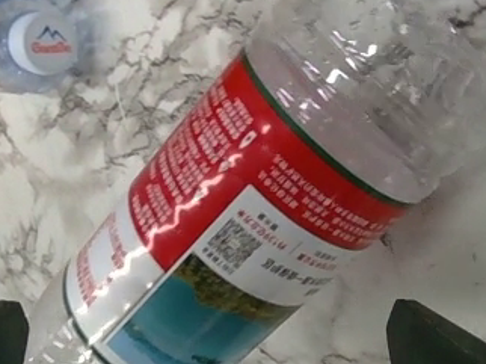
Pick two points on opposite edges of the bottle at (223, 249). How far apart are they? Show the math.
Real size ≈ 5.7 cm
Edges: (148, 165), (285, 318)
Size in pixels = sqrt((285 - 148)^2 + (318 - 165)^2) = 205 px
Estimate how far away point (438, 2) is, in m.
0.190
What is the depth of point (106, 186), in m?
0.373
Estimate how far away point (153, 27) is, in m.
0.309
